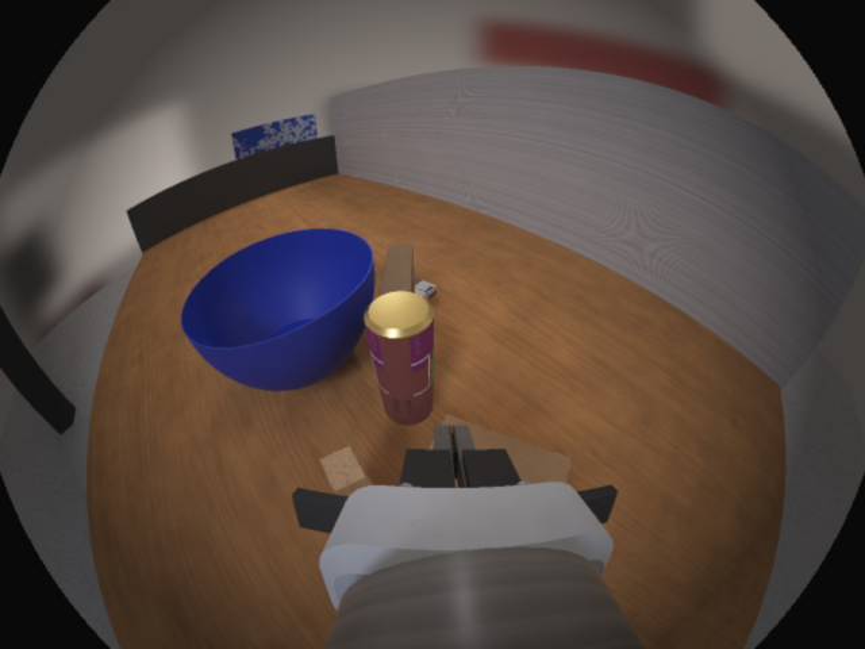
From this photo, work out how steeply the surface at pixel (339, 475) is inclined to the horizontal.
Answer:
About 0°
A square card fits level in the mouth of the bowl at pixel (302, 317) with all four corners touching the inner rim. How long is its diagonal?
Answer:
About 9.0 inches
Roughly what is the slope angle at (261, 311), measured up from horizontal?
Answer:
About 56°
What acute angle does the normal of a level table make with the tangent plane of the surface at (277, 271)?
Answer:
About 17°
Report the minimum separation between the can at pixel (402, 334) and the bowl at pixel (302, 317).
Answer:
About 1.0 inches
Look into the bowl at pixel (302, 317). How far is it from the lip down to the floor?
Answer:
About 4.8 inches
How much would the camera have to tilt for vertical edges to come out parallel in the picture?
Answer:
About 42°
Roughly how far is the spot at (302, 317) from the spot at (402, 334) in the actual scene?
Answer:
About 10.6 inches
